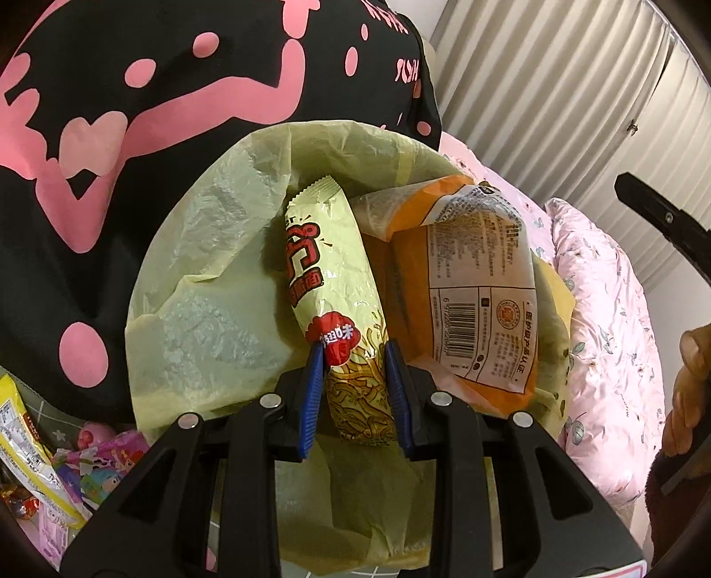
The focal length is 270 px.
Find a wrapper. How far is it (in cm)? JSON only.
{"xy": [334, 299], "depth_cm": 12.4}
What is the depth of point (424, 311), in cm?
15.1
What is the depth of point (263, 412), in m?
0.072
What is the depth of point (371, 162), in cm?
14.5
